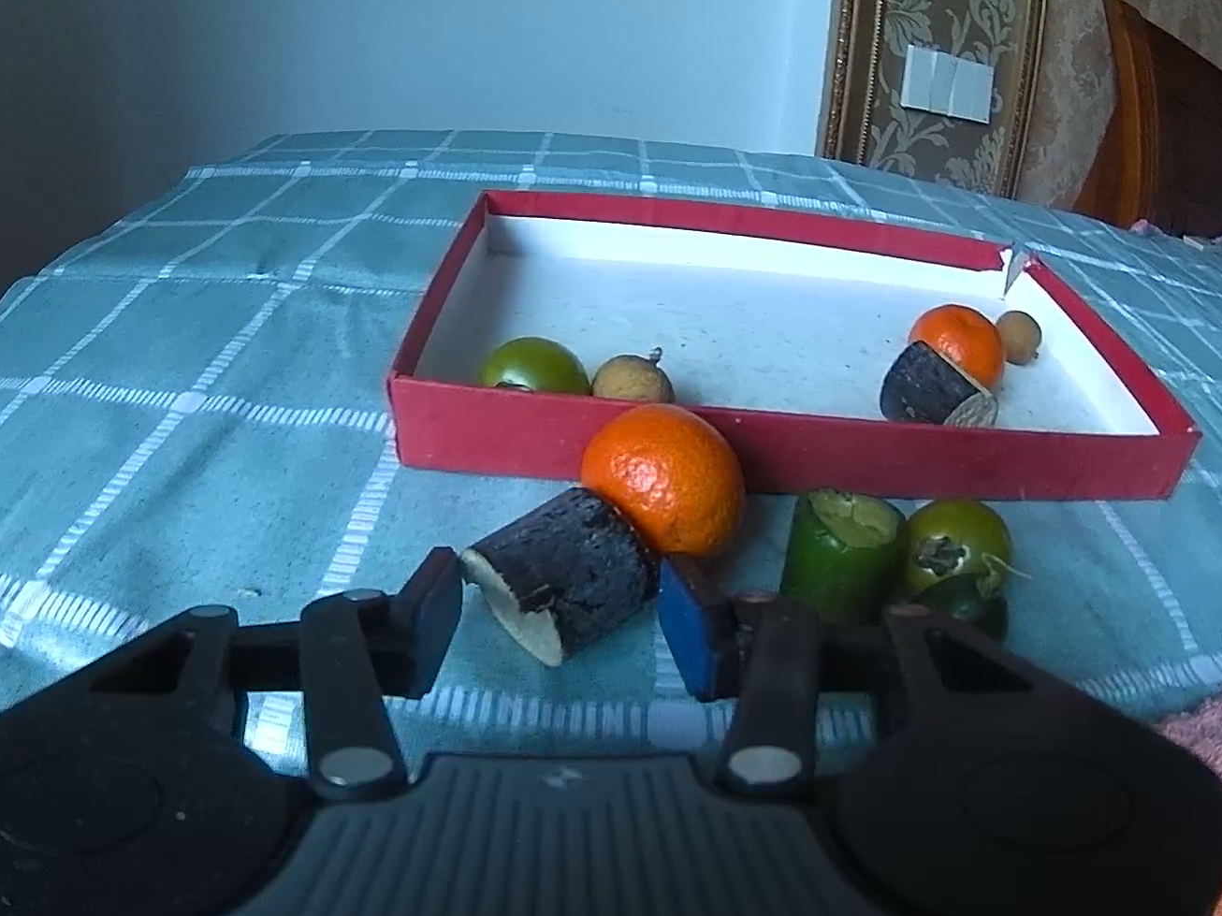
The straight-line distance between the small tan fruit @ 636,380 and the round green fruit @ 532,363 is three centimetres.
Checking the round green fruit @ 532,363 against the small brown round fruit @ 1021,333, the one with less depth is the round green fruit.
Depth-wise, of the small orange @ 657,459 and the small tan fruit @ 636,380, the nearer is the small orange.
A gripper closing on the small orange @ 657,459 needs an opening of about four centimetres.
